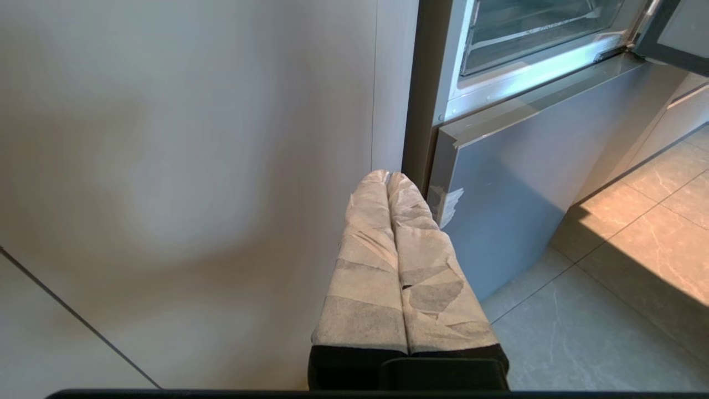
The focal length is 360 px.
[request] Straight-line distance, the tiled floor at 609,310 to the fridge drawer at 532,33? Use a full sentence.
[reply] Measured in 3D, the distance from the tiled floor at 609,310 to the fridge drawer at 532,33 is 1003 mm.
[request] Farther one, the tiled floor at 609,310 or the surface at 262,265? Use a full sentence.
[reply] Given the tiled floor at 609,310 and the surface at 262,265, the farther one from the lens is the tiled floor at 609,310.
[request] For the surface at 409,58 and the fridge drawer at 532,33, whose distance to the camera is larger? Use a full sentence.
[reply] Between the fridge drawer at 532,33 and the surface at 409,58, the one that lies farther from the camera is the fridge drawer at 532,33.
